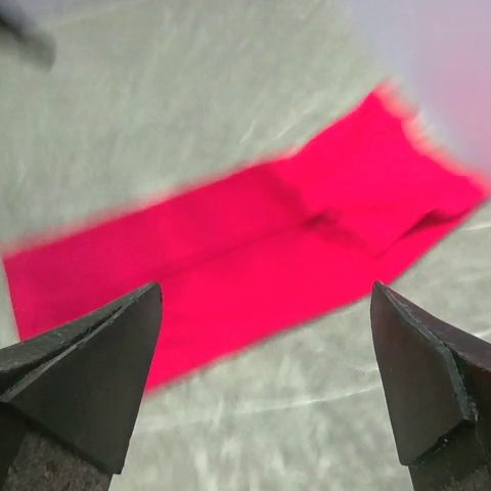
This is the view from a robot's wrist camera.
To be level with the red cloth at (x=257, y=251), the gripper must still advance 24.7 cm.
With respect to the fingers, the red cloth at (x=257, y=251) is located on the left.
